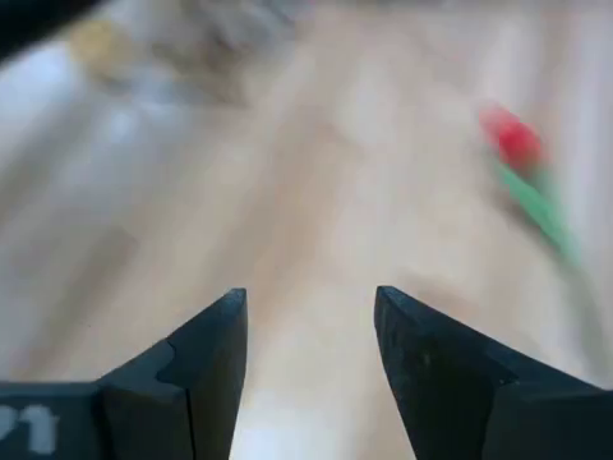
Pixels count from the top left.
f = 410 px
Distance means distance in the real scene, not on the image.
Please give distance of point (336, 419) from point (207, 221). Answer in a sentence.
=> Measured in 3D, the distance from point (336, 419) to point (207, 221) is 225 mm.
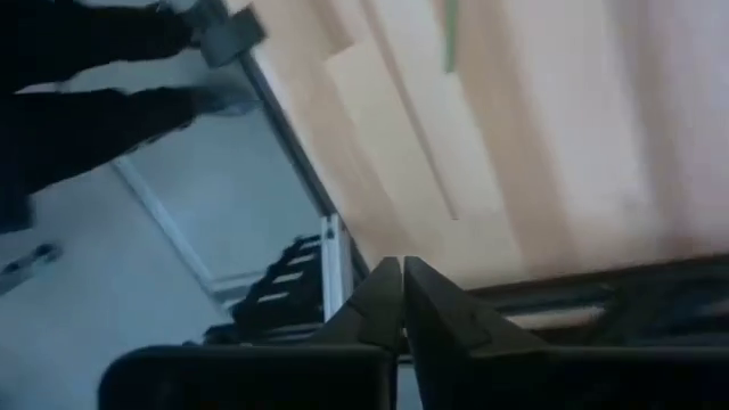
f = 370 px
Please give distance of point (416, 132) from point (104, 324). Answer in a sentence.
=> Measured in 3D, the distance from point (416, 132) to point (104, 324) is 2967 mm.
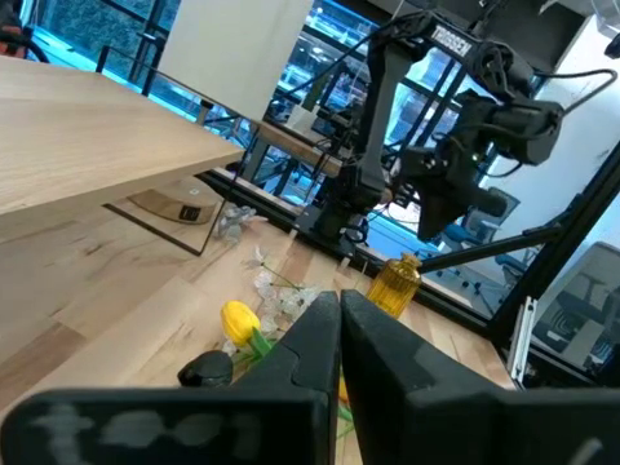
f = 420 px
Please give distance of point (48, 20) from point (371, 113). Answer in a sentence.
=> Measured in 3D, the distance from point (48, 20) to point (371, 113) is 3654 mm.
